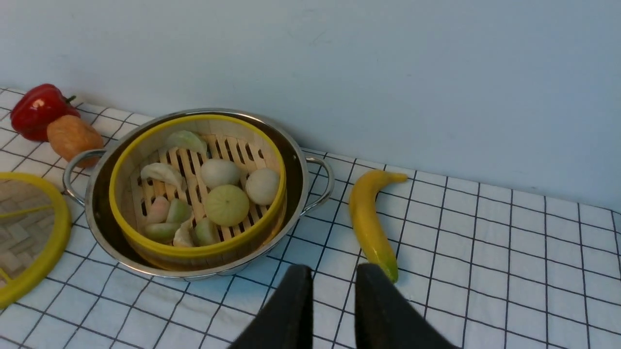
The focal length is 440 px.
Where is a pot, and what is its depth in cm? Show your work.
Location: (104, 227)
Endpoints: (97, 241), (299, 146)
Span in pixels = √((299 − 97)² + (241 − 146)²) = 223 px
True span ≈ 27.3 cm
Depth = focal length × true span ÷ span in pixels = 440 × 27.3 ÷ 223 = 53.9 cm
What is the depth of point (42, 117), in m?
0.67
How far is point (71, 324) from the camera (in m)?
0.52
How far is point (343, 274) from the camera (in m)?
0.57
